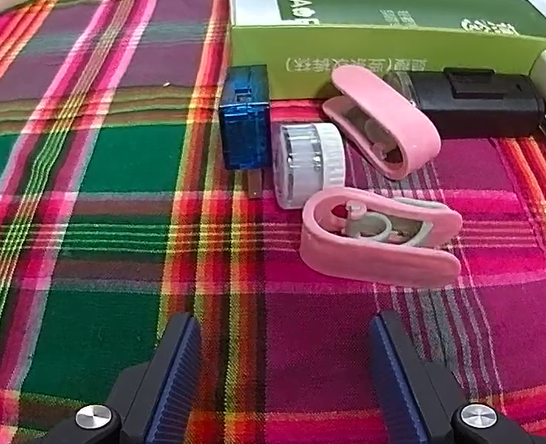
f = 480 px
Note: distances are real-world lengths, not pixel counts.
How far is it from the point at (58, 373) over to the point at (201, 134)? Answer in a sentence. -> Measured point to point, the point at (58, 373) and the point at (201, 134) are 10.4 cm apart.
which one closer to camera, the point at (25, 332) or the point at (463, 31)? Answer in a sentence. -> Out of the point at (25, 332) and the point at (463, 31), closest to the camera is the point at (25, 332).
So how far away from us is the point at (201, 134) in this picture? Answer in a sentence. -> Judging by eye, the point at (201, 134) is 18.2 cm from the camera.
Report the point-to-point distance between the point at (411, 366) and the point at (78, 106). Answer in a sentence. -> distance from the point at (411, 366) to the point at (78, 106) is roughly 17.6 cm
Can you estimate how far the point at (25, 332) is from the point at (463, 31)? Answer in a sentence. -> The real-world distance between the point at (463, 31) and the point at (25, 332) is approximately 19.3 cm.
Which is farther out, the point at (78, 106) or the point at (411, 366)? Answer in a sentence. -> Comparing the point at (78, 106) with the point at (411, 366), the object at greater depth is the point at (78, 106).
I need to know: is the point at (339, 75) nearer the camera than the point at (58, 373) is? Answer yes or no. -> No.
